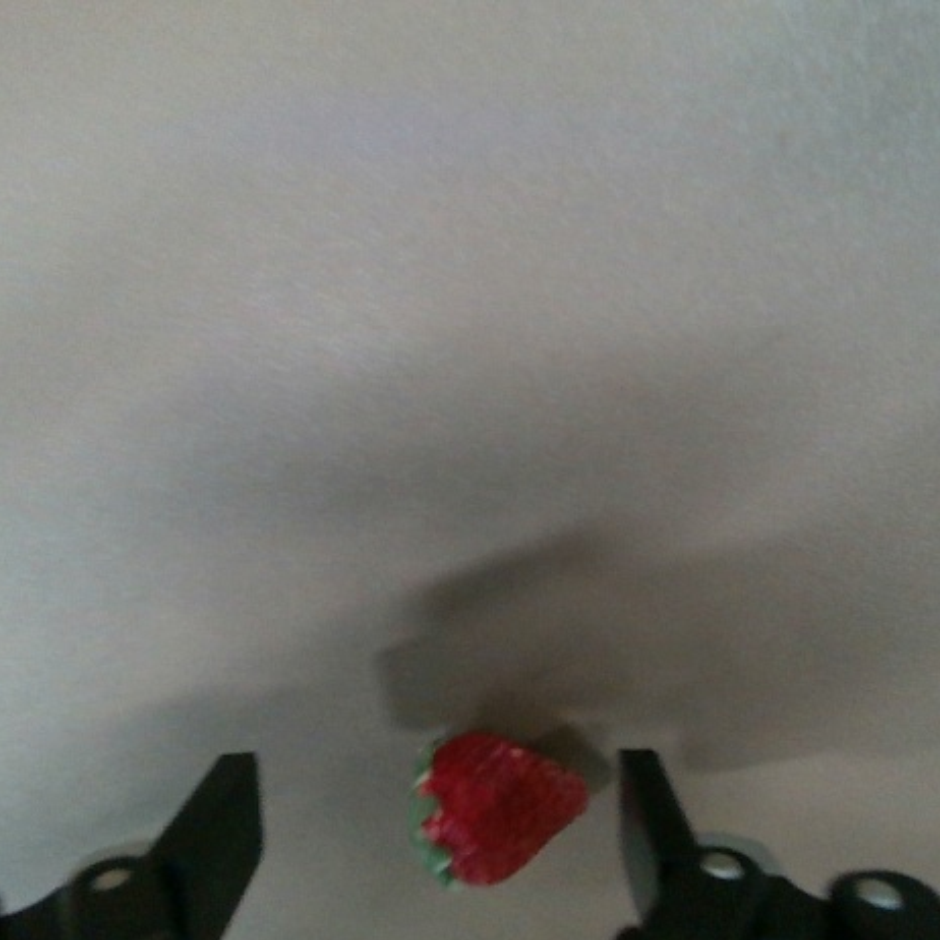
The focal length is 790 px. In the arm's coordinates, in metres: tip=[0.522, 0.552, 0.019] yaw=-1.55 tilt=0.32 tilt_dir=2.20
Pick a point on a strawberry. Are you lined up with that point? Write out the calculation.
Strawberry: pixel (499, 806)
Where the gripper would land: (441, 773)
Gap right in the image ≈ 0.013 m
Gap up in the image ≈ -0.004 m
Image right, in the arm's axes = (cos(yaw), sin(yaw)) = (cos(-1.55), sin(-1.55)) = (0.021, -1.000)
Image up, in the arm's axes = (-sin(yaw), cos(yaw)) = (1.000, 0.021)
Move = gap right · image right + gap up · image up = 0.013 · (0.021, -1.000) + (-0.004) · (1.000, 0.021) = (-0.004, -0.013) m
New position = tip + move = (0.522, 0.552) + (-0.004, -0.013) = (0.518, 0.539) m
Distance to move = √((-0.004)² + (-0.013)²) = 0.014 m
Lined up (within 0.02 m)? 0.014 < 0.02, so yes
